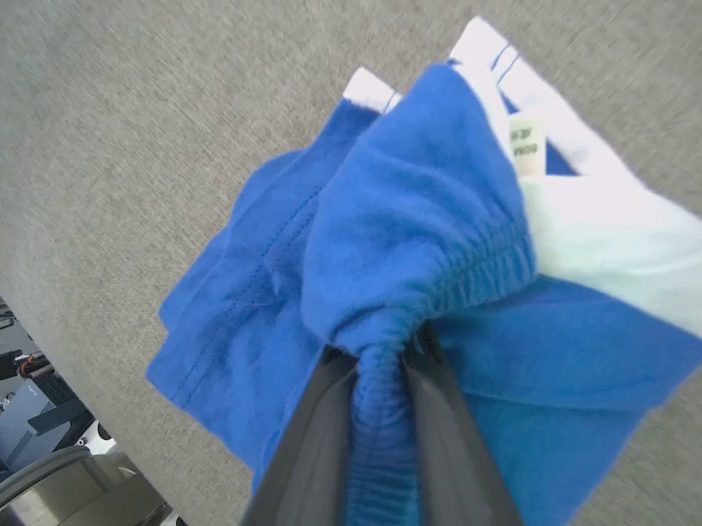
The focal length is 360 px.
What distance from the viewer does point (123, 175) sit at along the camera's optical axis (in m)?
0.171

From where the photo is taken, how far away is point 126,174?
170 millimetres

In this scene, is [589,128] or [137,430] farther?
[137,430]

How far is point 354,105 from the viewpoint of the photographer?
130mm

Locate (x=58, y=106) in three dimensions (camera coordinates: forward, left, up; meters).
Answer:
(0.181, 0.141, 0.076)

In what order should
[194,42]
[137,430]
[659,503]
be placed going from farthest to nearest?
[137,430] → [194,42] → [659,503]

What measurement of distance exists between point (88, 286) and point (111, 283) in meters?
0.015

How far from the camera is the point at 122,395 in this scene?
180 millimetres

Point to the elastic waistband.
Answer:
(473, 270)

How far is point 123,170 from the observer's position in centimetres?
17.1

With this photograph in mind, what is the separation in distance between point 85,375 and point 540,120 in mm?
234

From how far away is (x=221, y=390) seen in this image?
0.461 ft

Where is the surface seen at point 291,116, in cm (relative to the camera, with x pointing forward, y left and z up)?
(14.6, 2.4, 5.9)

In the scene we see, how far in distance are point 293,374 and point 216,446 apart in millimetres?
66

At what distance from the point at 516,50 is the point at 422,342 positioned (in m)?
0.116

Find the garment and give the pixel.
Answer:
(422, 242)

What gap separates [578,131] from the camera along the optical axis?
12.0cm

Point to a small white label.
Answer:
(529,145)

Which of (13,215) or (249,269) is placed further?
(13,215)

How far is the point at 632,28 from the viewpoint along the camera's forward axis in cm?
12.1
